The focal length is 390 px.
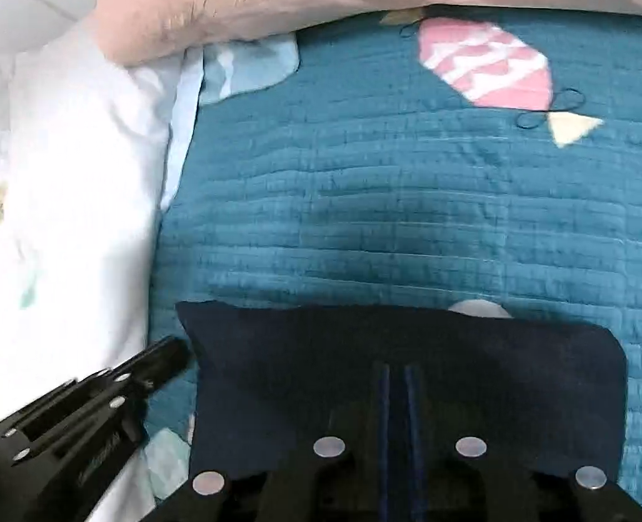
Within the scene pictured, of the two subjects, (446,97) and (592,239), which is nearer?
(592,239)

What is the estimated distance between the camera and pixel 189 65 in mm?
340

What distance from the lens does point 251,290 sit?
0.817ft

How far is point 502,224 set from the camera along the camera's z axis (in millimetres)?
179

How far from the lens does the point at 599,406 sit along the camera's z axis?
12.2 centimetres

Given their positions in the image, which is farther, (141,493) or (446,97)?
(141,493)

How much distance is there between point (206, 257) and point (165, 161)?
130mm

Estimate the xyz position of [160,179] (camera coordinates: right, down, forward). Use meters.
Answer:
(-0.156, -0.078, 0.343)

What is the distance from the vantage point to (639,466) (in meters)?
0.115

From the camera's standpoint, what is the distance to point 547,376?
0.443 ft

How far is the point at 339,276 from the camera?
216 mm

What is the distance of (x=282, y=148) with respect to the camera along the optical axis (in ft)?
0.887

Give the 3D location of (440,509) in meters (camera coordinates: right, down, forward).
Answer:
(0.021, 0.049, 0.061)

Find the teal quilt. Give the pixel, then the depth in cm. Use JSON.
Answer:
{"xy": [513, 213], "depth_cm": 17.7}

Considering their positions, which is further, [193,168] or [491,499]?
[193,168]

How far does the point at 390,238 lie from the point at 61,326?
32.0 centimetres

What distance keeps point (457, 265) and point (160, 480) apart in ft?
0.982

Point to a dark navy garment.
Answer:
(452,364)

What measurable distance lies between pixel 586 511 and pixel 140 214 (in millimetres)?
370
